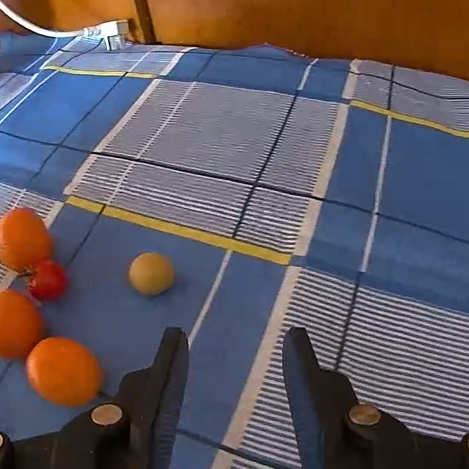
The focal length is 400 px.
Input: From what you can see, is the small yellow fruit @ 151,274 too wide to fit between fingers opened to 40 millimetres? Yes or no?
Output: no
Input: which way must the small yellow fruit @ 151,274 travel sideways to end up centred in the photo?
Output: right
